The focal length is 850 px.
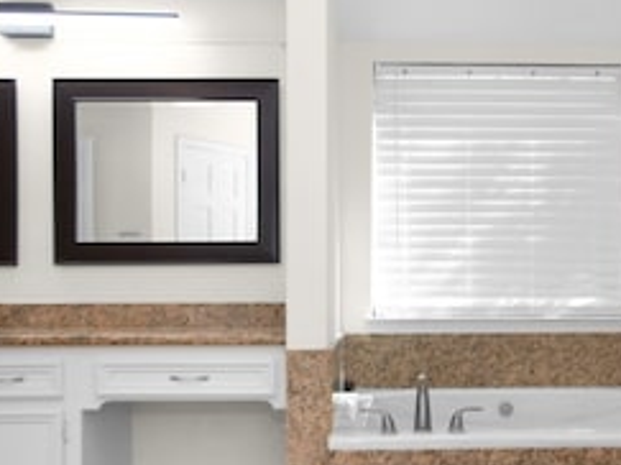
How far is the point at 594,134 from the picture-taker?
3881 mm

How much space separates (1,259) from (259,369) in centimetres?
133

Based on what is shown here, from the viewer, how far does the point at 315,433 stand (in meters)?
2.75

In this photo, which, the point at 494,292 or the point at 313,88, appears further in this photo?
the point at 494,292

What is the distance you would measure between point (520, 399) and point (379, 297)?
78 centimetres

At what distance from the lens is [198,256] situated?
3.65 metres

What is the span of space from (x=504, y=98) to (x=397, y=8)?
28.3 inches

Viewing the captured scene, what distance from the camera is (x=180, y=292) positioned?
367 centimetres

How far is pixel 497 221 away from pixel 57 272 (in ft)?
6.39

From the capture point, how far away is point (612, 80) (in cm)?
389

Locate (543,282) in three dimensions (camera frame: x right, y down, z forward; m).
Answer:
(1.09, 0.23, 3.86)

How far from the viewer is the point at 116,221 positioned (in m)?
3.69

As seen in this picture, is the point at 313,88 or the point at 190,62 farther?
the point at 190,62

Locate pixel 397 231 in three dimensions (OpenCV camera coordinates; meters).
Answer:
(0.41, 0.00, 3.91)

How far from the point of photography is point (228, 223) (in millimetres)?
3656

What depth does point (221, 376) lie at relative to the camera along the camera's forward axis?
306cm

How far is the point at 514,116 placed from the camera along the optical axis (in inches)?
153

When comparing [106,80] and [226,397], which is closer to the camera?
[226,397]

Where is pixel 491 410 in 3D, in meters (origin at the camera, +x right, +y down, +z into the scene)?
(0.79, 0.77, 3.60)

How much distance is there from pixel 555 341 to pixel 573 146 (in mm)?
907

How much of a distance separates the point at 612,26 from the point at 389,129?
1074 millimetres
